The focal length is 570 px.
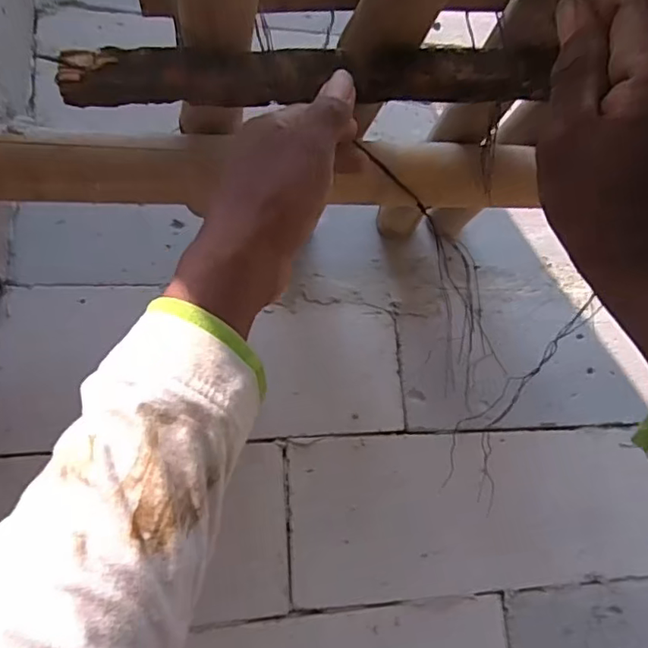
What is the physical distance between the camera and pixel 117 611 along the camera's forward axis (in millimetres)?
181

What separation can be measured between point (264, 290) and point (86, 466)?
0.11m

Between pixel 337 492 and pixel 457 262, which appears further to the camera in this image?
pixel 457 262

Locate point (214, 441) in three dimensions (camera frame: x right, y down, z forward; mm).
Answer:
(-43, 46, 223)

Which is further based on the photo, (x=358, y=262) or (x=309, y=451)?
(x=358, y=262)

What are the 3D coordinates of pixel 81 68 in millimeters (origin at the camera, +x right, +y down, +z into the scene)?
(-162, -170, 382)

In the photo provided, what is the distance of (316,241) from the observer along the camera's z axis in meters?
0.78

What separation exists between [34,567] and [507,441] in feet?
2.26

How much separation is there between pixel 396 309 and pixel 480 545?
0.33 m

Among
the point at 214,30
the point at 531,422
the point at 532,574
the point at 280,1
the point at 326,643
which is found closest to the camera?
the point at 214,30

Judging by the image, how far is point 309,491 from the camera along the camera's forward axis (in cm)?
70.5

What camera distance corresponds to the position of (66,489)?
0.638 feet

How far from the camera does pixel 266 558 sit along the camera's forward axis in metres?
0.68

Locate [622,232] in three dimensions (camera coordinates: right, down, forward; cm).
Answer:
(12.1, -3.7, 22.9)

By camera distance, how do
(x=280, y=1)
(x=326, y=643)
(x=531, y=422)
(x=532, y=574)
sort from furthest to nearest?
(x=531, y=422) → (x=532, y=574) → (x=326, y=643) → (x=280, y=1)

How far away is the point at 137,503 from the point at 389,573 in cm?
57.7

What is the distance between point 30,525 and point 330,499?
55.3 centimetres

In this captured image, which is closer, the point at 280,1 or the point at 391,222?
the point at 280,1

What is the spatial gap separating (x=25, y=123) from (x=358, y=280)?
1.459 ft

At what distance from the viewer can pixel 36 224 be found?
71.6 centimetres

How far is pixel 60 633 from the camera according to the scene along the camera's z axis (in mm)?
168

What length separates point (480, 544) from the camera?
0.73 m

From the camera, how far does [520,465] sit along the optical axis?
766 mm
